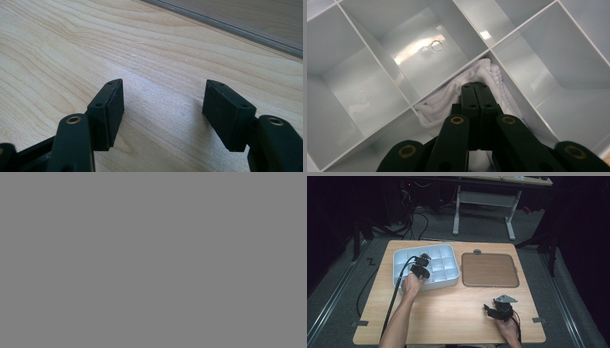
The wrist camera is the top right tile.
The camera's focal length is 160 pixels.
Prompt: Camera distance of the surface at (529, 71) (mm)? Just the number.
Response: 245

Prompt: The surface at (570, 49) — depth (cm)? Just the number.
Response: 19.7

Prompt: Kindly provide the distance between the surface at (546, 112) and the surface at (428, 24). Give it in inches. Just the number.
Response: 8.7

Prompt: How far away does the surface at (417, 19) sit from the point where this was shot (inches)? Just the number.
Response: 9.2

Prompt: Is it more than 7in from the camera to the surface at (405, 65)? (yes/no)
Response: yes

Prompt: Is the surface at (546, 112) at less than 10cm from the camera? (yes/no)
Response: no

